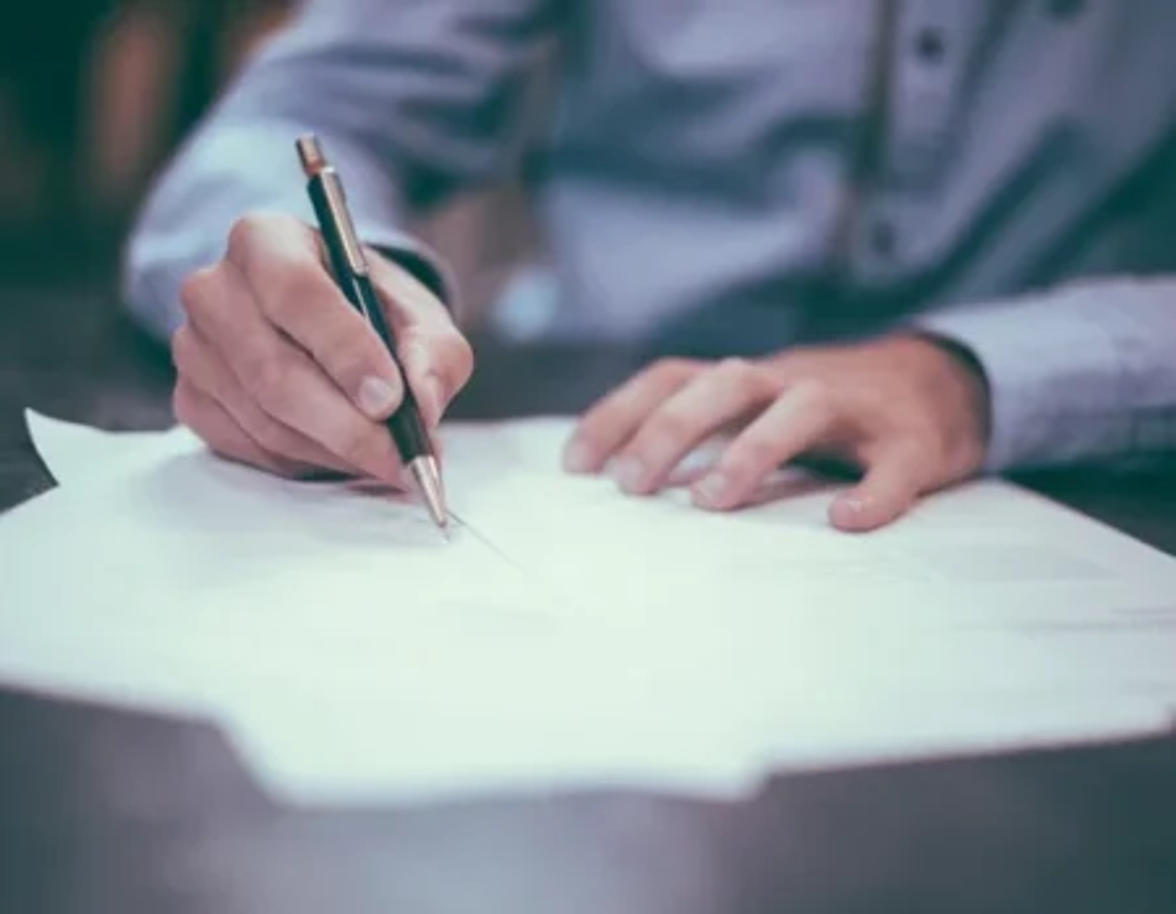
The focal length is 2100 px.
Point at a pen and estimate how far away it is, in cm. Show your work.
Pixel: (372, 312)
Edges: (304, 139), (445, 526)
Apparent size = sqrt((445 - 304)**2 + (526 - 139)**2) = 412 px
Physical size ~ 13.3 cm
Depth = focal length * physical size / apparent size = 2100 * 13.3 / 412 = 67.8 cm
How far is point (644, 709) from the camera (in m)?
0.531
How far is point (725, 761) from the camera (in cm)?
51.2
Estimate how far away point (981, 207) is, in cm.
95.9
